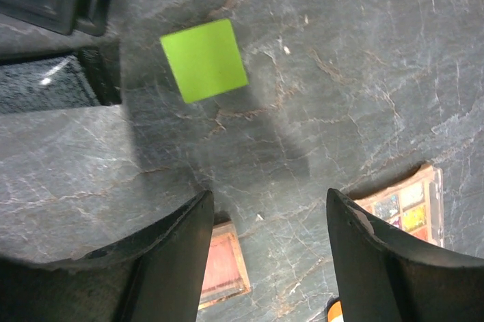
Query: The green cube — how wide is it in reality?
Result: 24 millimeters
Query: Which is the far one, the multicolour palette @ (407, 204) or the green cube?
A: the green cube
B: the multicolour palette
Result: B
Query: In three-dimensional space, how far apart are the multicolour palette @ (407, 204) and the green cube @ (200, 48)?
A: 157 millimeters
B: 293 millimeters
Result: A
